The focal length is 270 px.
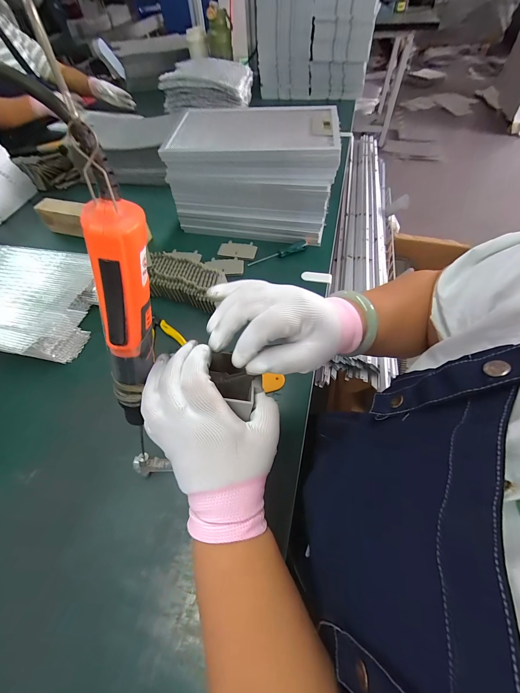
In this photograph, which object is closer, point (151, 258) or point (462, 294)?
point (462, 294)

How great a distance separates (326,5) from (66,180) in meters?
1.03

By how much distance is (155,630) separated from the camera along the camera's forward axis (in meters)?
0.29

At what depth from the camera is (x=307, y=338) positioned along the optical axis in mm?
227

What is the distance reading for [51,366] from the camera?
459 millimetres

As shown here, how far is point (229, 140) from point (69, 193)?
534 millimetres

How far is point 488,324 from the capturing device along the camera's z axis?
0.21 meters

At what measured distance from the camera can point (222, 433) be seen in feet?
0.66

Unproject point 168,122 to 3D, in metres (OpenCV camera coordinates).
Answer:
(-0.327, -0.798, 0.947)

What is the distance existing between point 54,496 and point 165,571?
0.615 feet

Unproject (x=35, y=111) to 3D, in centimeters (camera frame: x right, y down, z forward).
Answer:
(-81.6, -85.7, 96.6)

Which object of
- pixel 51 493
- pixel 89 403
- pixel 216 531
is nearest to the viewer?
pixel 216 531

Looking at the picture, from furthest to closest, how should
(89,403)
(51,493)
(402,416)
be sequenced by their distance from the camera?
1. (89,403)
2. (51,493)
3. (402,416)

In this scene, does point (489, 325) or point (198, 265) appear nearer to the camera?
point (489, 325)

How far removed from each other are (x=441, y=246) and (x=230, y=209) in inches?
29.35

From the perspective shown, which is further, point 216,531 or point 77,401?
point 77,401

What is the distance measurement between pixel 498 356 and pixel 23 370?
24.74 inches

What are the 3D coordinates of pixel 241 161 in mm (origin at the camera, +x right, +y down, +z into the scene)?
(-36, -352, 503)

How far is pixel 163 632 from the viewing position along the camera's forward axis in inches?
11.32

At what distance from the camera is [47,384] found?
437 mm

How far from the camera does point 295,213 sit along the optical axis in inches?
22.03

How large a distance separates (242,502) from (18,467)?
384 mm

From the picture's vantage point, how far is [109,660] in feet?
0.92
